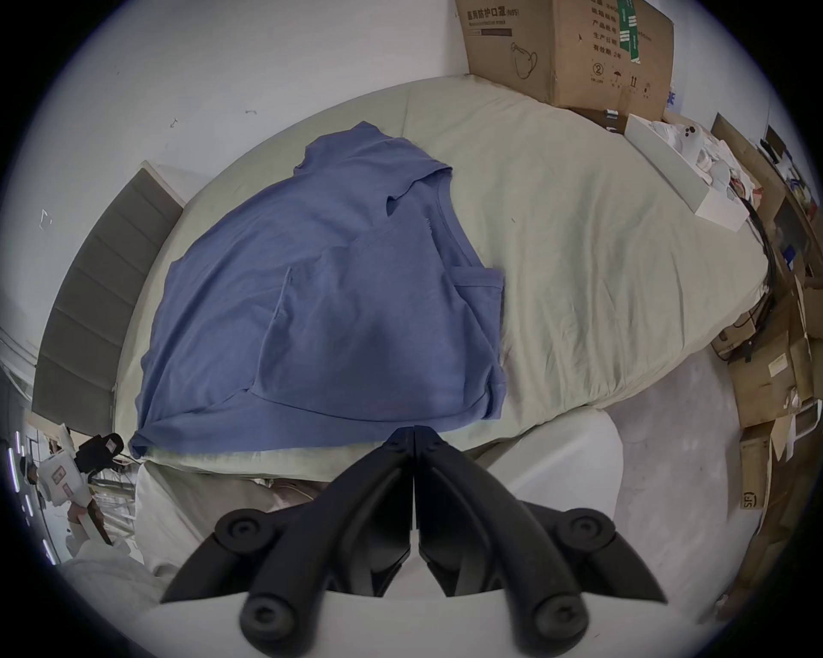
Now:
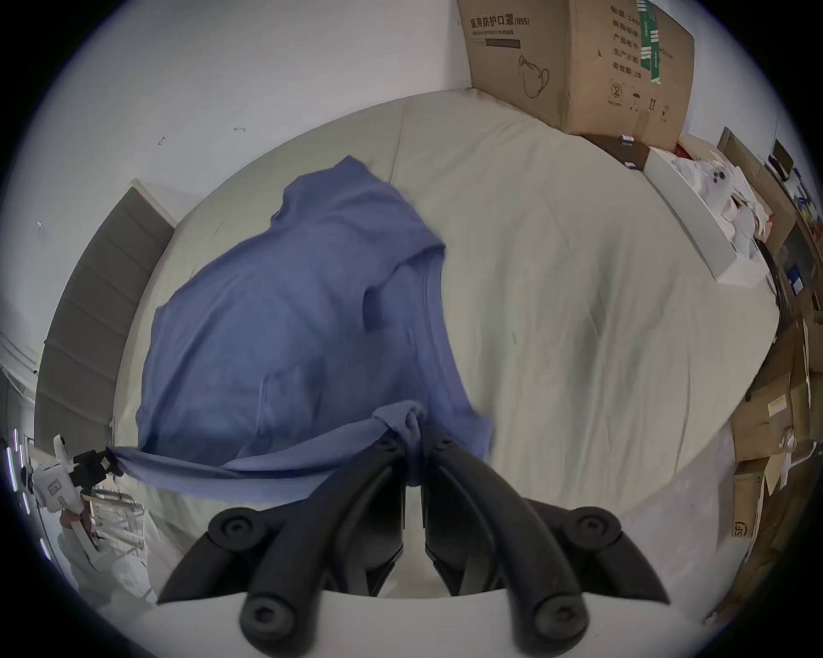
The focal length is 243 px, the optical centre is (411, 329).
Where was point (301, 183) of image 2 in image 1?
[322, 141]
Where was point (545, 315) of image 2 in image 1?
[537, 210]
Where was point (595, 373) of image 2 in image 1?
[587, 250]
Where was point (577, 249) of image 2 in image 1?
[561, 174]
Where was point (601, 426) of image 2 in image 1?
[602, 290]
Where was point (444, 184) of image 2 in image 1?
[448, 136]
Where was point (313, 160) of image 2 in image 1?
[327, 130]
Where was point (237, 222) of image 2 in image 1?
[257, 181]
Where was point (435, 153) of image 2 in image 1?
[439, 118]
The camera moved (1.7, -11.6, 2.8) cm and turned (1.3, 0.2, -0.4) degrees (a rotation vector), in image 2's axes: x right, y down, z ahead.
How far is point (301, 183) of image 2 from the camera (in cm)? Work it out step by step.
Same point in image 1: (322, 141)
Lens distortion: too large to triangulate
Estimated depth ≈ 35.3 cm
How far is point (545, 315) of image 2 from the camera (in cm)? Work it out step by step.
Same point in image 1: (537, 210)
Lens distortion: too large to triangulate
Estimated depth ≈ 20.9 cm
